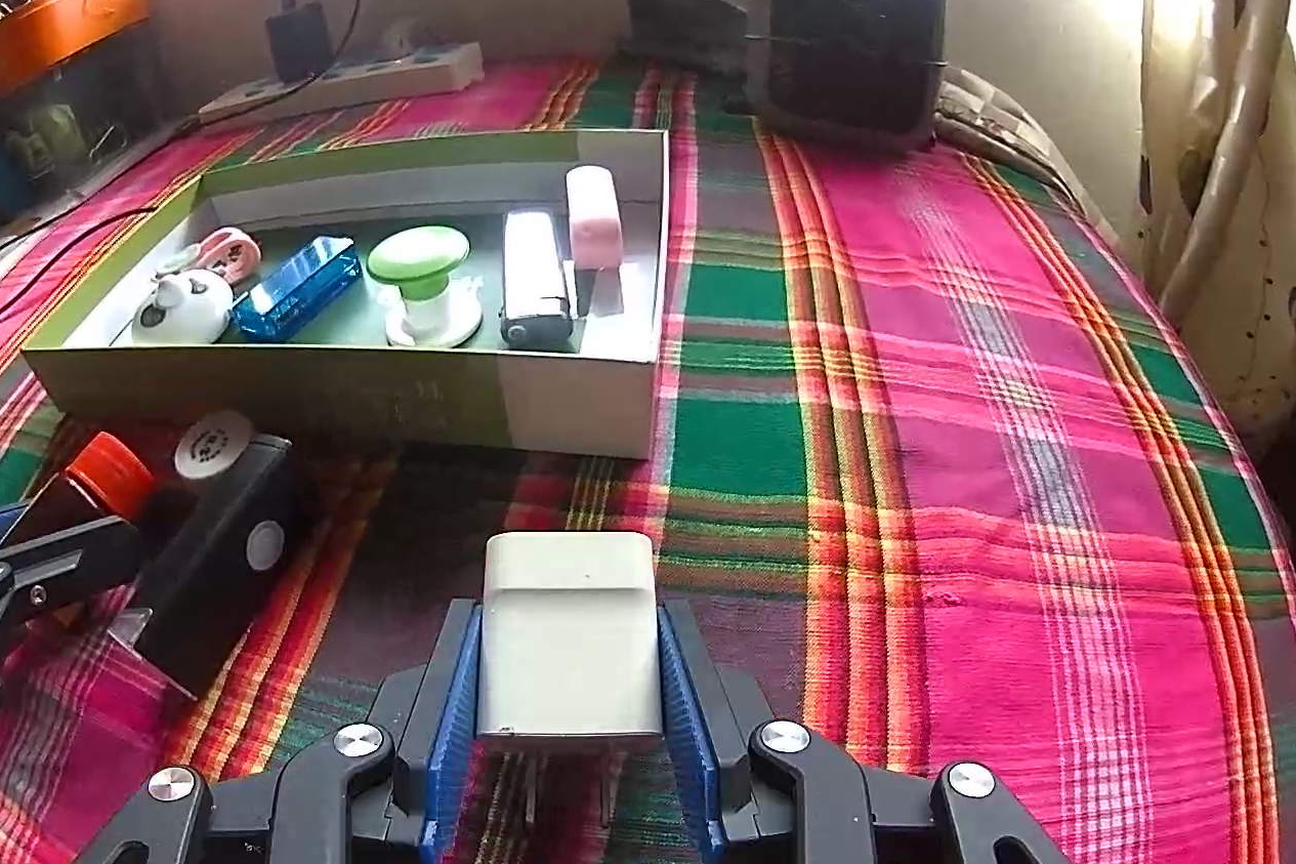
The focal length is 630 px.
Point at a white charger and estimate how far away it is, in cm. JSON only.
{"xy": [570, 634], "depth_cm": 10.9}
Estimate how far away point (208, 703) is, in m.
0.13
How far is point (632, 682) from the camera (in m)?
0.10
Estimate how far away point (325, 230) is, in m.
0.27
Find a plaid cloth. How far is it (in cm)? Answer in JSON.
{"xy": [977, 388], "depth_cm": 17.9}
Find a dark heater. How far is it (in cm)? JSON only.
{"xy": [849, 35], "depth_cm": 26.3}
